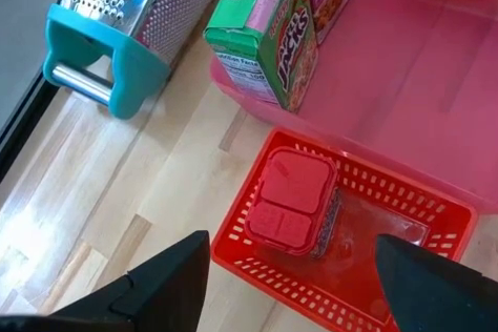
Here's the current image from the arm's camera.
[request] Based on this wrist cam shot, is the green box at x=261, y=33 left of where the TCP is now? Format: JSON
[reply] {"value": true}
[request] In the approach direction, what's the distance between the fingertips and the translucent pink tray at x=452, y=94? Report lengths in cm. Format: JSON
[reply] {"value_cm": 20.5}
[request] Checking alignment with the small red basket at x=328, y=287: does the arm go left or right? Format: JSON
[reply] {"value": "right"}
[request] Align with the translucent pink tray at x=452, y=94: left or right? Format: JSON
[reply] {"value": "right"}
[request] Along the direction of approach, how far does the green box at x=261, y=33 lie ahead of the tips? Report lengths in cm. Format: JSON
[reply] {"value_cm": 13.0}
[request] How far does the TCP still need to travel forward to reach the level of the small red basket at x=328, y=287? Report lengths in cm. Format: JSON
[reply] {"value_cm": 13.7}
